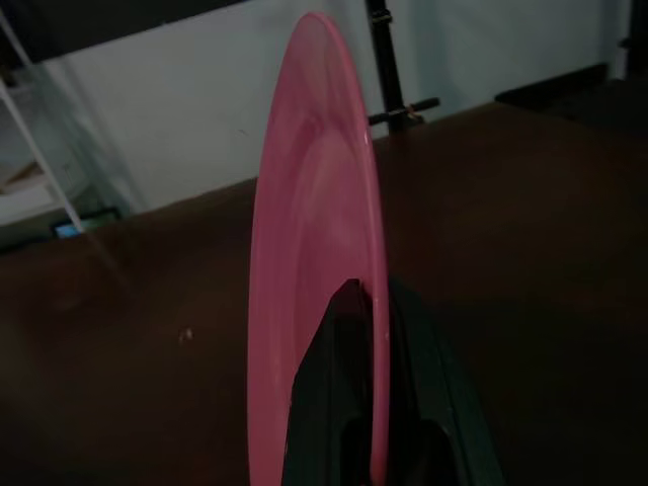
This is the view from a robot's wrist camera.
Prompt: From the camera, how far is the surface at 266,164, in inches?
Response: 8.4 inches

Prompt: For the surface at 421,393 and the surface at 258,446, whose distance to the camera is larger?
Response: the surface at 258,446

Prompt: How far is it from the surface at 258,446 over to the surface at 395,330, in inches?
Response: 5.6 inches

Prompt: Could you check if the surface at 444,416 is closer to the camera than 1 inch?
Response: no

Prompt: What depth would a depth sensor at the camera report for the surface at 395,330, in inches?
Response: 3.2 inches

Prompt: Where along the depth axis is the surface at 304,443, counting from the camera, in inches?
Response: 2.5 inches

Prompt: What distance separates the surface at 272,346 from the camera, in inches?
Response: 8.1 inches

